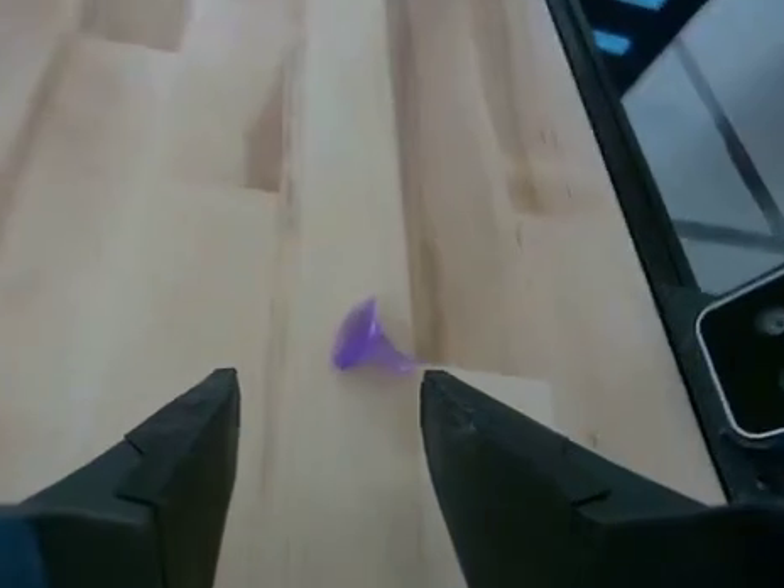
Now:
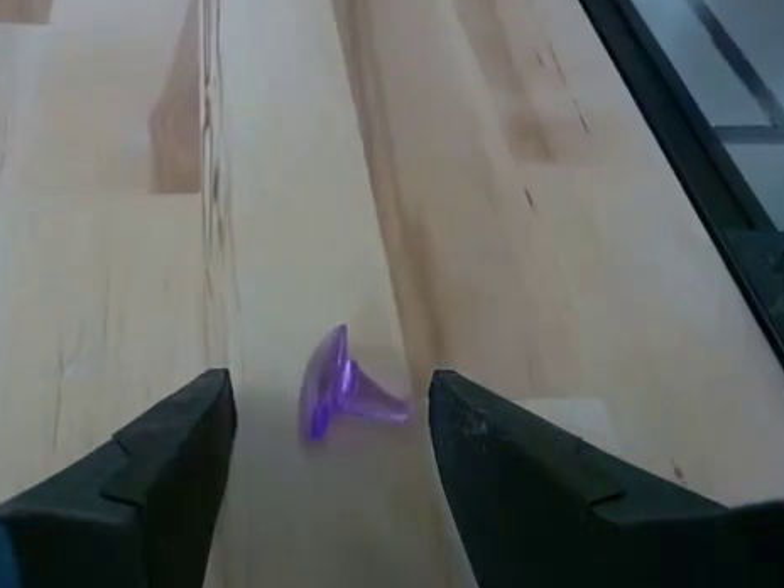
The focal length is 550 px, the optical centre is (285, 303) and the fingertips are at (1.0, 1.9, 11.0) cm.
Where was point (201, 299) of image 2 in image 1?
[272, 271]
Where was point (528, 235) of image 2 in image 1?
[513, 264]
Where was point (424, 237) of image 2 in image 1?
[436, 254]
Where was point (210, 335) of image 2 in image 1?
[276, 298]
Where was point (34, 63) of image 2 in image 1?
[167, 83]
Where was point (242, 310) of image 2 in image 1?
[300, 281]
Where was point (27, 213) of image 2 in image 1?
[154, 191]
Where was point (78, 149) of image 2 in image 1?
[193, 149]
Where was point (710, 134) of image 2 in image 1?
[665, 217]
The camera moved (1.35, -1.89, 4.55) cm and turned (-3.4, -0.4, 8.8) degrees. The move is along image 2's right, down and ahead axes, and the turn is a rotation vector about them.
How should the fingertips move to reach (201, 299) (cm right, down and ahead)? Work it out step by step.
Match in image 1: (272, 271)
Lens distortion: small
Without the rotation = (272, 271) rotated by (3.4, 0.4, -8.8) degrees = (268, 240)
Disparity in x = 268 - 201 = 67 px
Pixels from centre = 268 - 285 = -17 px
Depth = (focal length * move right - pixels from centre * move ahead) / disparity = (550 * 1.35 - (-17) * 4.55) / 67 = (742.5 - (-77.35)) / 67 = 819.85 / 67 = 12.2 cm
Right of the camera = (x - centre x) * depth / focal length = (201 - 285) * 12.2 / 550 = -1.9 cm
Down from the camera = (y - centre y) * depth / focal length = (299 - 303) * 12.2 / 550 = -0.1 cm
Offset = (right, down, depth) - fingertips = (-1.9, -0.1, 12.2) - (1.0, 1.9, 11.0) = (-2.9, -2.0, 1.2) cm
Would closing now pinch that exact spot? no
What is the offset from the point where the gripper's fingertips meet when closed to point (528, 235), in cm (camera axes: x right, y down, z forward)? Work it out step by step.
Match in image 1: (513, 264)
Lens distortion: small
Without the rotation = (513, 264) rotated by (3.4, 0.4, -8.8) degrees = (508, 196)
Disparity in y = 196 - 235 = -39 px
Pixels from centre = 196 - 303 = -107 px
Depth = (focal length * move down - pixels from centre * move ahead) / disparity = (550 * (-1.89) - (-107) * 4.55) / (-39) = (-1039.5 - (-486.85)) / (-39) = -552.65 / (-39) = 14.2 cm
Right of the camera = (x - centre x) * depth / focal length = (528 - 285) * 14.2 / 550 = 6.3 cm
Down from the camera = (y - centre y) * depth / focal length = (235 - 303) * 14.2 / 550 = -1.8 cm
Offset = (right, down, depth) - fingertips = (6.3, -1.8, 14.2) - (1.0, 1.9, 11.0) = (5.3, -3.7, 3.2) cm
Would closing now pinch that exact spot? no
